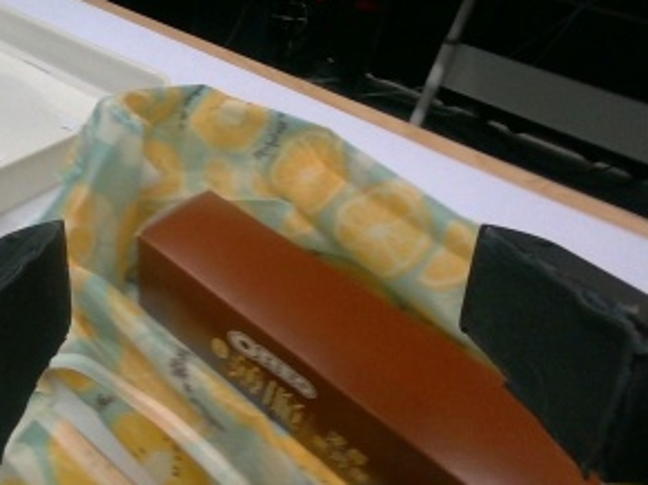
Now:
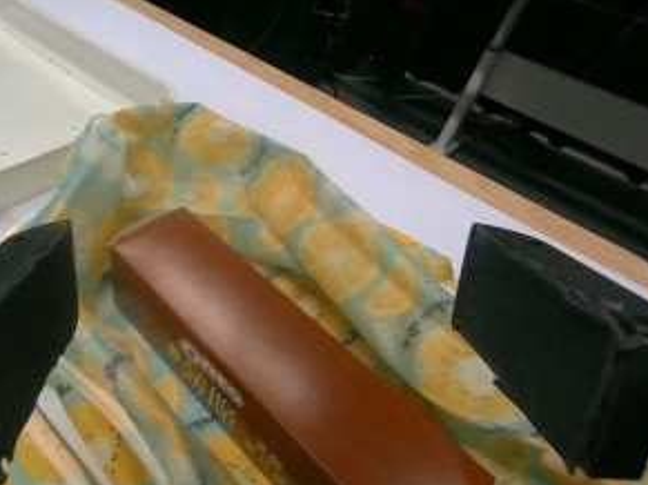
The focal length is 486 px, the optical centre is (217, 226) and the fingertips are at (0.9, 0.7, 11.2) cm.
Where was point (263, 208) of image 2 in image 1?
[287, 189]
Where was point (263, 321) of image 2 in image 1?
[321, 302]
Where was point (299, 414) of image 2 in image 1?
[383, 395]
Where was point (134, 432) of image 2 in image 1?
[195, 440]
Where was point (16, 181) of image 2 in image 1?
[13, 182]
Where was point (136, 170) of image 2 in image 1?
[150, 156]
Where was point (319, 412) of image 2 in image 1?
[405, 392]
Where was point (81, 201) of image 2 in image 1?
[103, 187]
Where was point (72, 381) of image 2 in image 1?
[113, 390]
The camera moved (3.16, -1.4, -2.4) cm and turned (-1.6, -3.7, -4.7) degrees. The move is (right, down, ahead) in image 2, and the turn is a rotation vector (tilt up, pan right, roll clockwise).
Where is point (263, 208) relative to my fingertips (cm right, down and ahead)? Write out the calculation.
In image 1: (287, 189)
Lens distortion: small
With the camera's turn undone = (287, 189) rotated by (1.6, 3.7, 4.7) degrees = (323, 182)
Disparity in x = 323 - 263 = 60 px
Pixels from centre = 323 - 217 = 106 px
Depth = (focal length × move right - pixels from centre × move ahead) / disparity = (486 × 3.16 - 106 × (-2.4)) / 60 = (1535.76 - (-254.4)) / 60 = 1790.16 / 60 = 29.8 cm
Right of the camera = (x - centre x) × depth / focal length = (263 - 217) × 29.8 / 486 = 2.8 cm
Down from the camera = (y - centre y) × depth / focal length = (208 - 226) × 29.8 / 486 = -1.1 cm
Offset = (right, down, depth) - fingertips = (2.8, -1.1, 29.8) - (0.9, 0.7, 11.2) = (1.9, -1.8, 18.6) cm
Would closing now pinch that exact spot? no
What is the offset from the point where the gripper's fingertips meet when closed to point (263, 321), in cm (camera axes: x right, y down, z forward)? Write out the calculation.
In image 1: (321, 302)
Lens distortion: small
With the camera's turn undone = (321, 302) rotated by (1.6, 3.7, 4.7) degrees = (348, 299)
Disparity in x = 348 - 263 = 85 px
Pixels from centre = 348 - 217 = 131 px
Depth = (focal length × move right - pixels from centre × move ahead) / disparity = (486 × 3.16 - 131 × (-2.4)) / 85 = (1535.76 - (-314.4)) / 85 = 1850.16 / 85 = 21.8 cm
Right of the camera = (x - centre x) × depth / focal length = (263 - 217) × 21.8 / 486 = 2.1 cm
Down from the camera = (y - centre y) × depth / focal length = (321 - 226) × 21.8 / 486 = 4.3 cm
Offset = (right, down, depth) - fingertips = (2.1, 4.3, 21.8) - (0.9, 0.7, 11.2) = (1.2, 3.6, 10.6) cm
Would closing now pinch that exact spot? no
